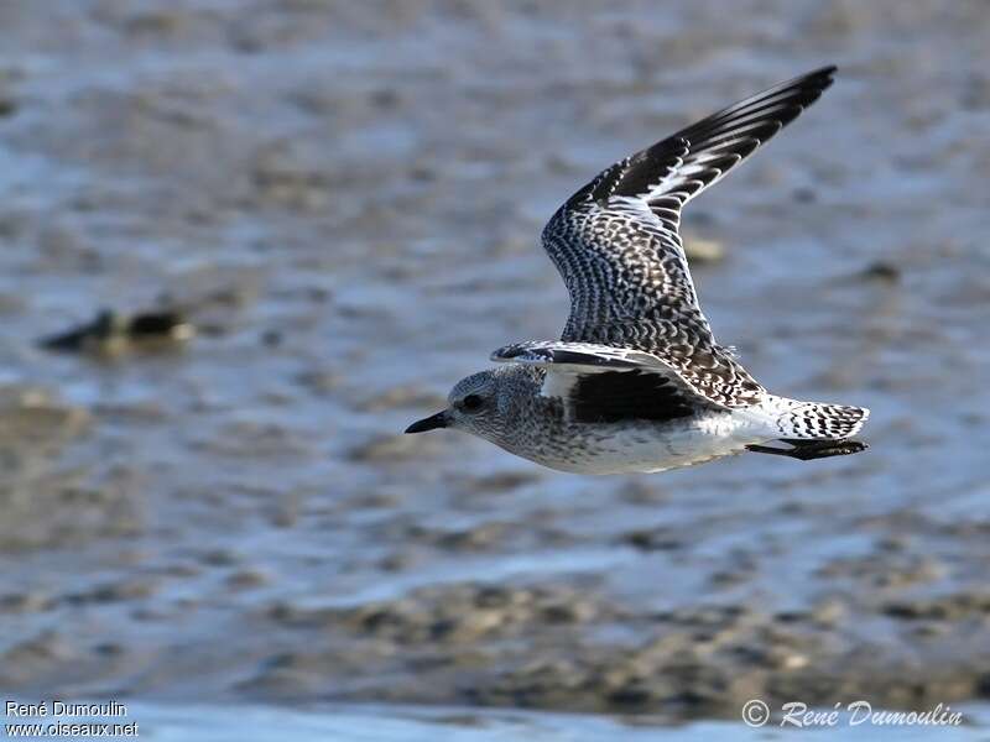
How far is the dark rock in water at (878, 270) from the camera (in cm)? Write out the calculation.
Endpoints: (861, 271), (901, 275)
Physical size ≈ 26.7 cm
Size in the image = sqrt((901 - 861)^2 + (275 - 271)^2) = 40 px
Focal length ≈ 2390 px
Distance from the camera = focal length * physical size / size in the image = 2390 * 26.7 / 40 = 1595.3 cm
